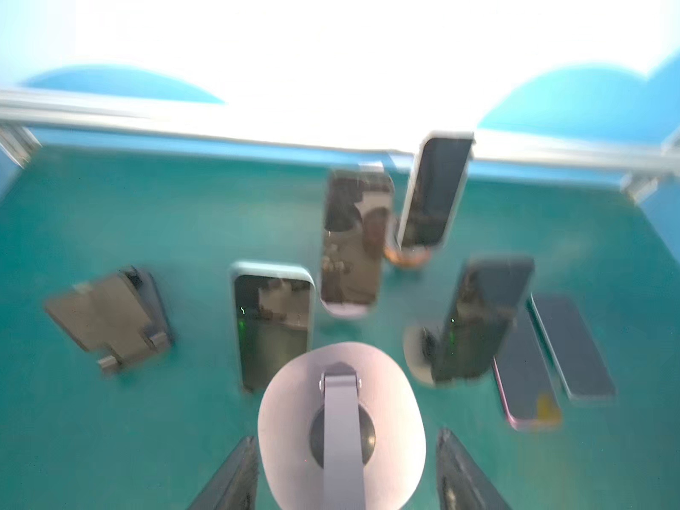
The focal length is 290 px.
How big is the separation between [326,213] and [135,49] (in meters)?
0.360

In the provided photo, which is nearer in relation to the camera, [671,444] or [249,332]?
[249,332]

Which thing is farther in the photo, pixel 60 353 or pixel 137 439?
pixel 60 353

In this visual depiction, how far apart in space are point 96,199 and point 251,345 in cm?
37.2

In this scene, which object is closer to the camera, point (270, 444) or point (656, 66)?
point (270, 444)

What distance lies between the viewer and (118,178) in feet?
1.561

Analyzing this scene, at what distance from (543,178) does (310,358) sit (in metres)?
0.658

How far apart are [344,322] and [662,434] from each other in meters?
0.438

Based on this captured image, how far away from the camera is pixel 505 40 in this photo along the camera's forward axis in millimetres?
425

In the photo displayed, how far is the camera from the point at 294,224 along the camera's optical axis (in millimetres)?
469

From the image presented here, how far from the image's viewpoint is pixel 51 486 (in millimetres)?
253

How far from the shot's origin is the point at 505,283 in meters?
0.250

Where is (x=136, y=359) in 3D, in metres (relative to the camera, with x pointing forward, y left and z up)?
(0.318, 0.232, -0.111)

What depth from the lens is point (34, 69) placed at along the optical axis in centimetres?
42.1

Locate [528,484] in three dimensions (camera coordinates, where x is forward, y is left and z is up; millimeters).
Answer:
(300, -215, -242)

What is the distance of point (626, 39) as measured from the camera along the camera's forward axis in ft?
1.398

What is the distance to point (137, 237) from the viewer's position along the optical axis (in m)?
0.418
